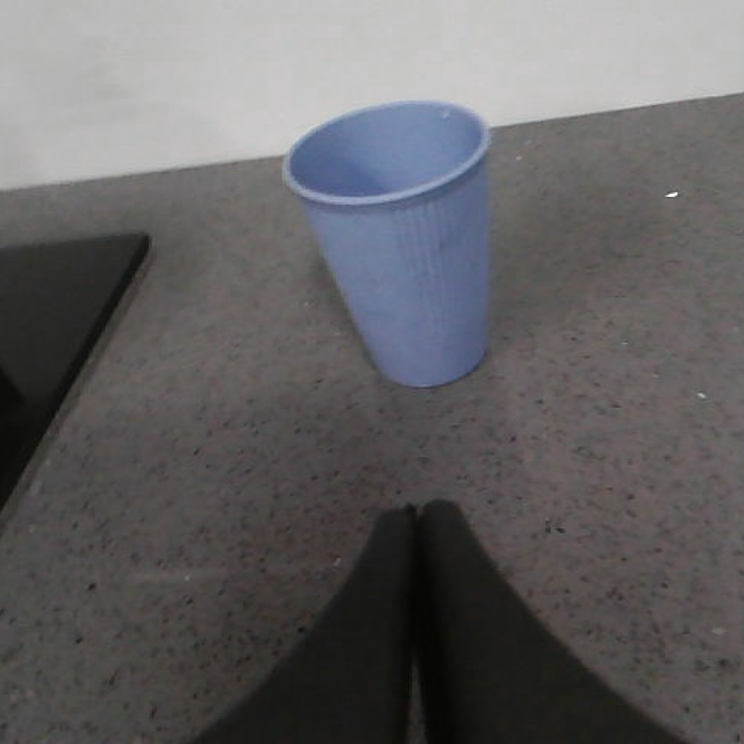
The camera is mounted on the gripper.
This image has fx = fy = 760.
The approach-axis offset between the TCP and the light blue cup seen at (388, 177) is 25.5 centimetres.
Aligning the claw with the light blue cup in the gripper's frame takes 1.3 centimetres to the left and 2.5 centimetres up.
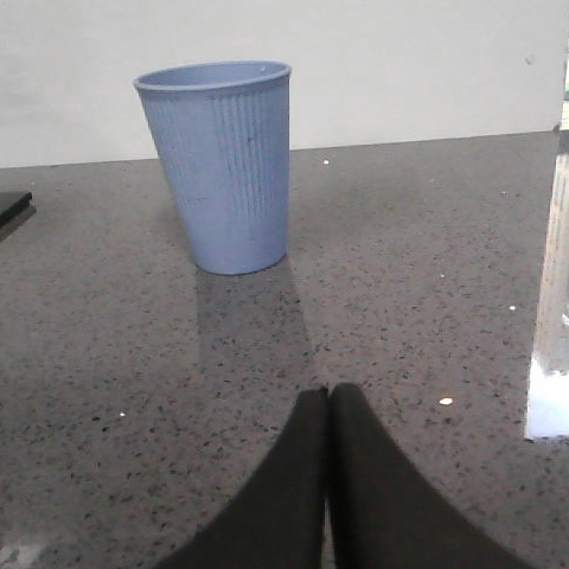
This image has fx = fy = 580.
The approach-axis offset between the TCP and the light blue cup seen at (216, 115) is 19.3 centimetres.
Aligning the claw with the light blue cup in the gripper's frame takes 5.4 centimetres to the left and 4.3 centimetres up.
